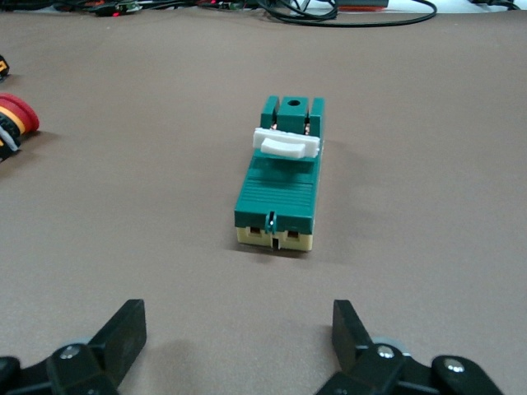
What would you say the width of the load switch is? 43 millimeters.
